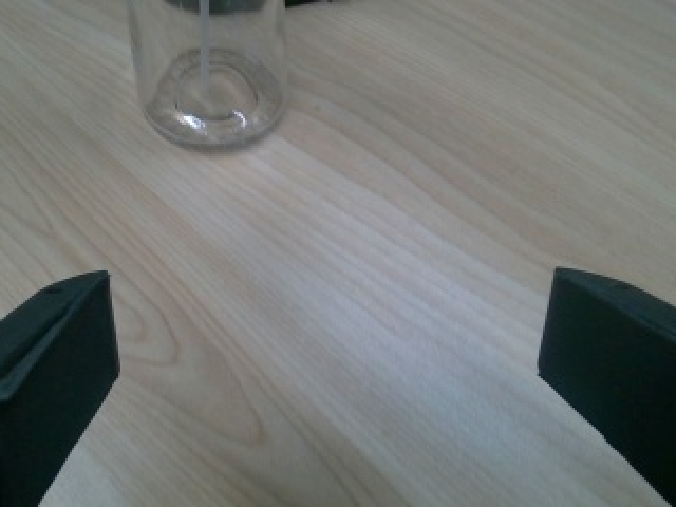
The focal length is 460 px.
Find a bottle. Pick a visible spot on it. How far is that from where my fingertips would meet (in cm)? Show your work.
Where the fingertips would meet: at (320, 279), depth ≈ 11.2 cm
Bottle: at (208, 43), depth ≈ 16.5 cm
Ahead = object depth - fingertip depth = 16.5 - 11.2 = 5.3 cm
Right of the fingertips ≈ -3.6 cm
Down from the fingertips ≈ -8.2 cm
Total distance = √(ahead² + right² + down²) = √(5.3² + (-3.6)² + (-8.2)²) = 10.4 cm
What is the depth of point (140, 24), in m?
0.167
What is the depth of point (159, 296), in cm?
15.9
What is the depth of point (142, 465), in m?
0.134
